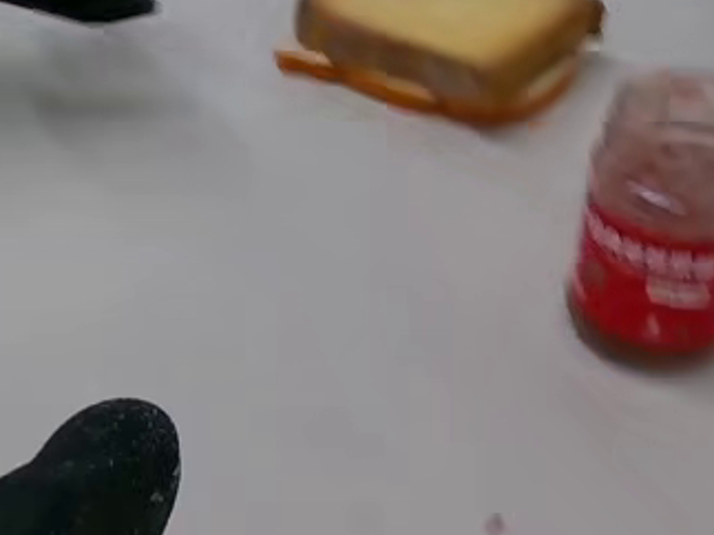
How far from the camera would you say the surface at (206,138) is (millimetres)? Just the number.
411
What's the camera's distance to the surface at (169,127) (millimetres)? Just the number.
418
Please tell me the depth of the surface at (423,93) as seen from the camera. Give it in millimetres. Just the number.
427
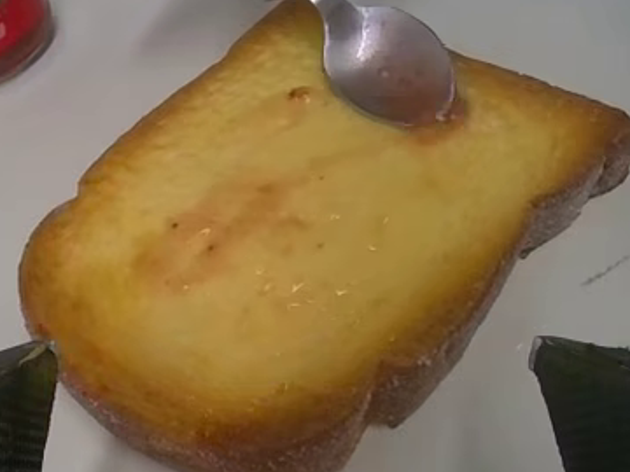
How far from the camera would you say the surface at (70,329) is (millimetres)? Just the number.
144
What's the camera's distance to the surface at (261,165) (millimetres)? Just the number.
170
Please tell me the depth of the surface at (275,388) as seen from the camera. Give it in millimetres. Just the number.
131
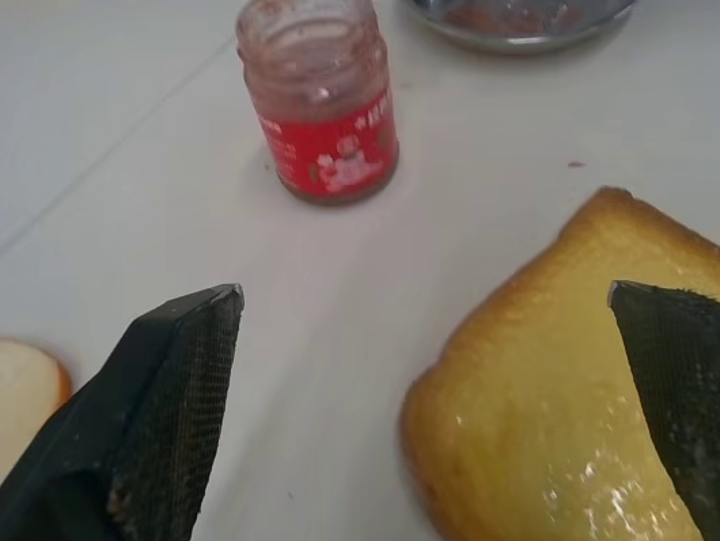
How far from the camera would you say the surface at (667,393) is (millimetres)? Just the number.
79
What's the camera's distance to the surface at (156,386) (millimetres)? Just the number.
66
Please tell me the depth of the surface at (497,537) as seen from the camera. Give it in millimetres. Just the number.
140
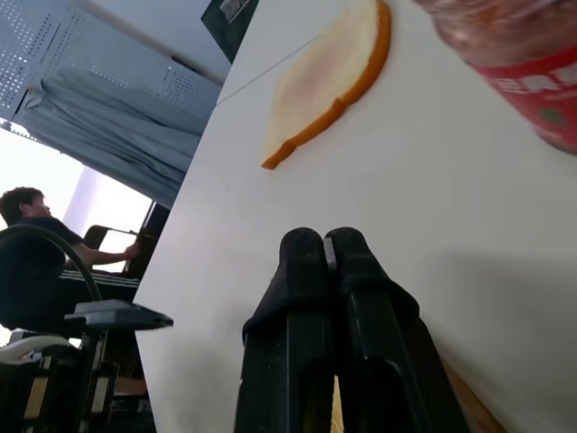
How far from the camera would you say the surface at (100,64) is (millimetres)? Just the number.
1239
What's the camera's distance to the surface at (488,377) (millimetres)? Just the number.
112
Please tell me the depth of the surface at (250,85) as seen from the camera. Give it in millimetres. Just the number.
492
